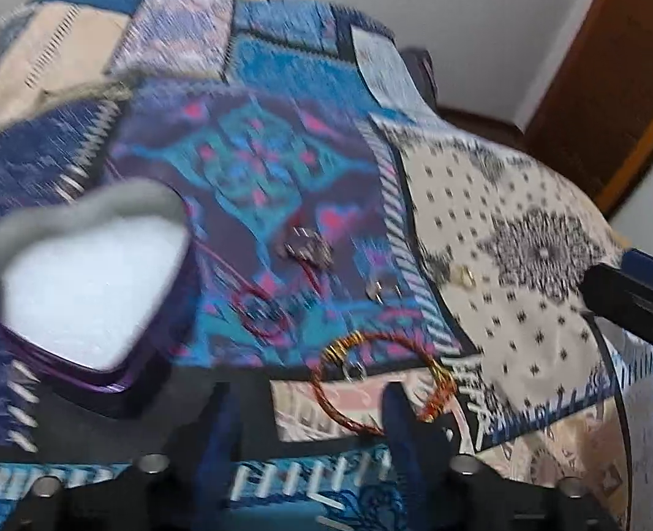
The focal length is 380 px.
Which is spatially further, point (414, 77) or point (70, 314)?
point (414, 77)

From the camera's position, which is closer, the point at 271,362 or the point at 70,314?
the point at 70,314

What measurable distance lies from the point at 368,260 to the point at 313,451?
0.120 m

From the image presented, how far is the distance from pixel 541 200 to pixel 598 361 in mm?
160

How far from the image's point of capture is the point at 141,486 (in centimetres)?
6.0

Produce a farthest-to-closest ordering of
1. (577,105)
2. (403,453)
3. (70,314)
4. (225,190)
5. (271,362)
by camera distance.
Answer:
1. (577,105)
2. (225,190)
3. (271,362)
4. (70,314)
5. (403,453)

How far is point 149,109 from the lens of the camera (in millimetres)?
233

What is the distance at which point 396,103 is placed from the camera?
565mm

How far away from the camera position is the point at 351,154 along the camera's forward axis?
256 millimetres

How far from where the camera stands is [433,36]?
145.0 centimetres

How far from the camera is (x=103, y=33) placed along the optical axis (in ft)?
1.390

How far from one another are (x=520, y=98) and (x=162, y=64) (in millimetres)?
2109

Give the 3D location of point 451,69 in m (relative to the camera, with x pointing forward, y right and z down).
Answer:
(1.625, 0.626, -0.983)

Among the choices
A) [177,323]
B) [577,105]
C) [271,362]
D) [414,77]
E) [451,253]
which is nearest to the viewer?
[177,323]

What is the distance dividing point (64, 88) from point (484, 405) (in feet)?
1.786

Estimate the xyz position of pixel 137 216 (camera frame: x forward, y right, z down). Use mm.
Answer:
(152, -84, -23)

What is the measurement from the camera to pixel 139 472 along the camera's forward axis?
2.52 inches

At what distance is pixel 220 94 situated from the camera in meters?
0.262

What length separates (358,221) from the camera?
235mm

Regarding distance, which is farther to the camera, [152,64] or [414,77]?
[414,77]

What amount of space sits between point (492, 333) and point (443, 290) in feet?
0.135

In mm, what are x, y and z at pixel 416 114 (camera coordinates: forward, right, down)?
(552, 143, -239)

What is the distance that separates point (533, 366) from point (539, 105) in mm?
2193
